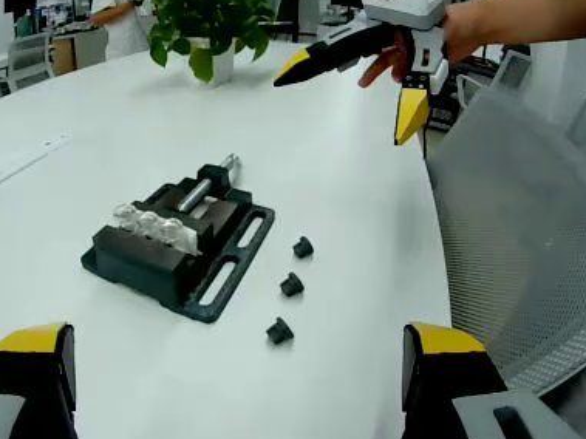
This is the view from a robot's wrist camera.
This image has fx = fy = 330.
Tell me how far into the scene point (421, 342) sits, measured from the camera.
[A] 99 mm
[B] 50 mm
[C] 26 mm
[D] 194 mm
A
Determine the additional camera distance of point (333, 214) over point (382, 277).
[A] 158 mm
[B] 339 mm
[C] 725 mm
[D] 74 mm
D
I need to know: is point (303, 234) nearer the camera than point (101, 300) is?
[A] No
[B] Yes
A
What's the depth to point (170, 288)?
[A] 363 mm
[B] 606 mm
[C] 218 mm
C
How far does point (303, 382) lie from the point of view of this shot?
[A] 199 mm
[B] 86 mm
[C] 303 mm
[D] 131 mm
A
